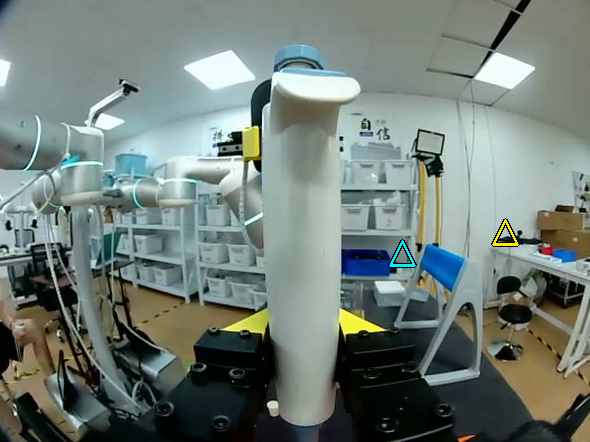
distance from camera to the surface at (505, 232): 2.13 m.
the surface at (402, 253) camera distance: 2.50 m.
